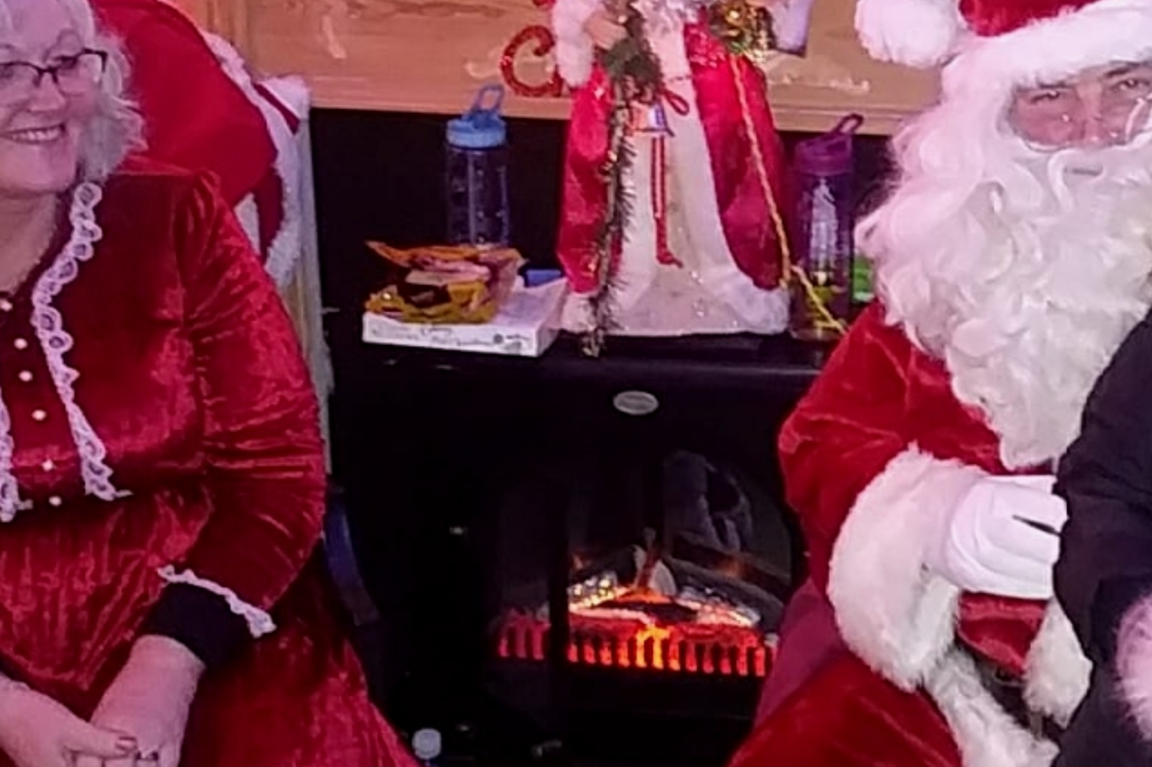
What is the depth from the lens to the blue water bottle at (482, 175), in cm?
277.3
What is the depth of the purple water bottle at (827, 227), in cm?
271.3
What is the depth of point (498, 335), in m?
2.57
